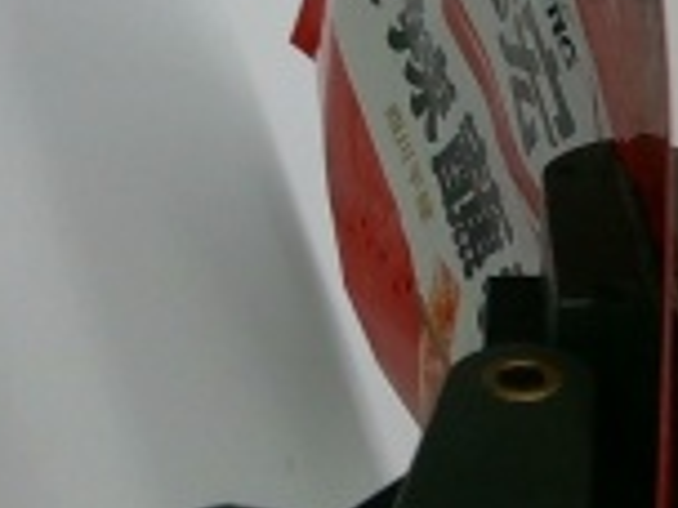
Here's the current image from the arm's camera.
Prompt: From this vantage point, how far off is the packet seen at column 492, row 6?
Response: Around 134 mm

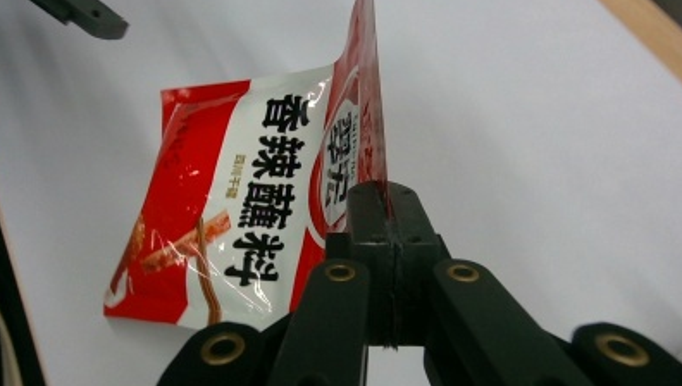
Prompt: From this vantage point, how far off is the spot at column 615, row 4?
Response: Around 370 mm

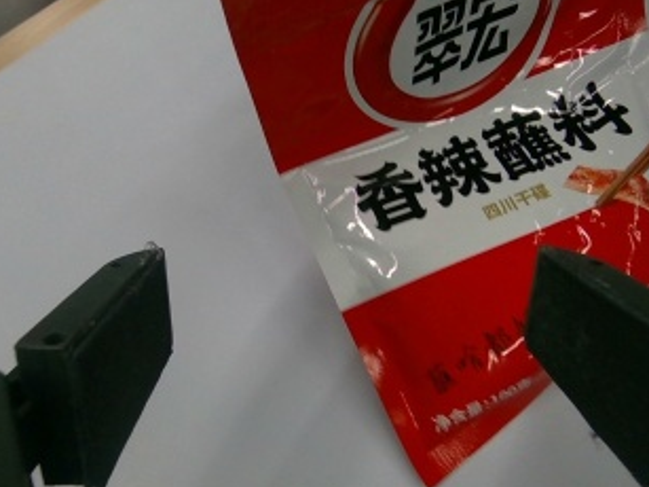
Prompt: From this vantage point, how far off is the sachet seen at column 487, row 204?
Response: Around 179 mm

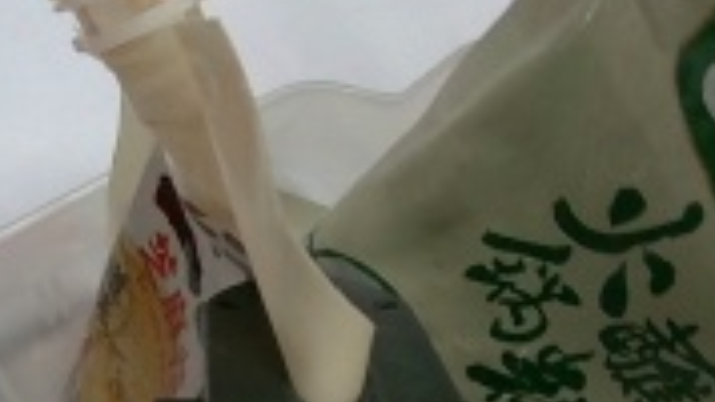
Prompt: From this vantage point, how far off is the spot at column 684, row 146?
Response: Around 153 mm

